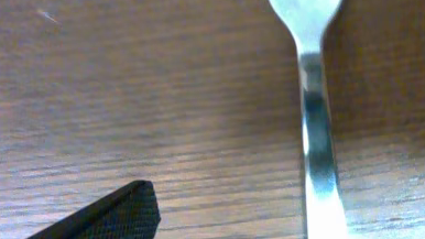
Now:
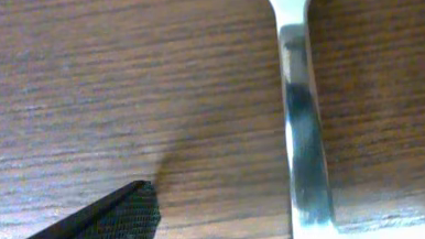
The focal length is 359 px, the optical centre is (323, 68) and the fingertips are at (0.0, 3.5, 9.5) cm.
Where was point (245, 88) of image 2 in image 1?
[268, 107]
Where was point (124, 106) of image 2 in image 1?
[166, 121]
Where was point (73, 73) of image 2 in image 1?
[123, 92]
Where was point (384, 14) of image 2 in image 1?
[388, 46]
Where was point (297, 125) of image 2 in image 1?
[312, 125]
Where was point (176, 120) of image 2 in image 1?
[210, 133]
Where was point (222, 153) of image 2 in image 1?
[248, 162]
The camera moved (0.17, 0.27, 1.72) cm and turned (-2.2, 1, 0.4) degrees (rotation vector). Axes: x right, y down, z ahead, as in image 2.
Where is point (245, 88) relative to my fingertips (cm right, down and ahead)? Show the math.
Match in image 1: (268, 107)
Lens distortion: small
With the camera's turn undone = (268, 107) rotated by (2.2, -1, -0.4) degrees = (262, 94)
Disparity in x = 262 - 245 = 17 px
Pixels from centre = 262 - 323 = -61 px
Depth = (focal length * move right - pixels from centre * move ahead) / disparity = (359 * 0.17 - (-61) * 1.72) / 17 = (61.03 - (-104.92)) / 17 = 165.95 / 17 = 9.8 cm
Right of the camera = (x - centre x) * depth / focal length = (245 - 323) * 9.8 / 359 = -2.1 cm
Down from the camera = (y - centre y) * depth / focal length = (88 - 68) * 9.8 / 359 = 0.5 cm
Offset = (right, down, depth) - fingertips = (-2.1, 0.5, 9.8) - (0.0, 3.5, 9.5) = (-2.1, -3.0, 0.3) cm
Between the fingers? no
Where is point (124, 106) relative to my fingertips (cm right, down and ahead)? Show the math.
Match in image 1: (166, 121)
Lens distortion: small
With the camera's turn undone = (166, 121) rotated by (2.2, -1, -0.4) degrees = (160, 108)
Disparity in x = 160 - 124 = 36 px
Pixels from centre = 160 - 323 = -163 px
Depth = (focal length * move right - pixels from centre * move ahead) / disparity = (359 * 0.17 - (-163) * 1.72) / 36 = (61.03 - (-280.36)) / 36 = 341.39 / 36 = 9.5 cm
Right of the camera = (x - centre x) * depth / focal length = (124 - 323) * 9.5 / 359 = -5.3 cm
Down from the camera = (y - centre y) * depth / focal length = (106 - 68) * 9.5 / 359 = 1.0 cm
Offset = (right, down, depth) - fingertips = (-5.3, 1.0, 9.5) - (0.0, 3.5, 9.5) = (-5.3, -2.5, 0.0) cm
Between the fingers? no
